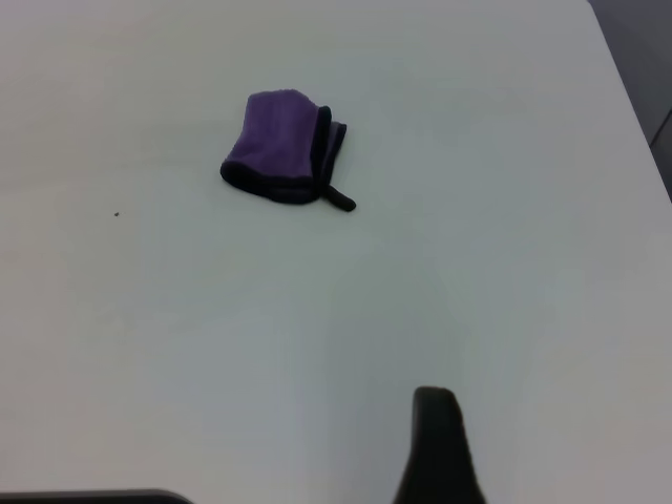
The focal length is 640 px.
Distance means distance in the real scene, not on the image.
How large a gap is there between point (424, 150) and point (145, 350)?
1.079 feet

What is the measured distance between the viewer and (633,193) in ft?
2.023

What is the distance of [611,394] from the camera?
504mm

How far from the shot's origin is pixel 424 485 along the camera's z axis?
8.9 cm

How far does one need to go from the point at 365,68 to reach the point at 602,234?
305mm

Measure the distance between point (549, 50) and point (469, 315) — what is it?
364 millimetres

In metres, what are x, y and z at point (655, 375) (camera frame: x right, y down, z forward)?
(0.259, 0.094, 0.514)

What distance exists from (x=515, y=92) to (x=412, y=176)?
6.61 inches

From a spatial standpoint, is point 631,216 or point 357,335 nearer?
point 357,335

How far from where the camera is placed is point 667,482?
467mm

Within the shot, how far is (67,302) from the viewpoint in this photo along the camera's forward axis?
21.21 inches

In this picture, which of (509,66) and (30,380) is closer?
(30,380)

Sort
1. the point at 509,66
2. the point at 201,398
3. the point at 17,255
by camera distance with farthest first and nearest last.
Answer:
the point at 509,66 → the point at 17,255 → the point at 201,398

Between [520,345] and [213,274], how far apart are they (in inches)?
10.45

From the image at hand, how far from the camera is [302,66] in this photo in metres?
0.706

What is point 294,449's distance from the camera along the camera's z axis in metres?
0.475

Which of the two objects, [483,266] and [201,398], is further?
[483,266]

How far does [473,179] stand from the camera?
623 millimetres

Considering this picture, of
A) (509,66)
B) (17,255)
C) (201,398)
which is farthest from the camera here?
(509,66)

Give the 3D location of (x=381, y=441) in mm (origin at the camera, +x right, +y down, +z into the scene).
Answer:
(38, 138, 479)

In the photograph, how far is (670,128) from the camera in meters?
1.045

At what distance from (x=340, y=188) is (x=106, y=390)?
10.81 inches

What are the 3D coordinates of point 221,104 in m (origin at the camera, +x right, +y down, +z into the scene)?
(-0.114, -0.160, 0.671)
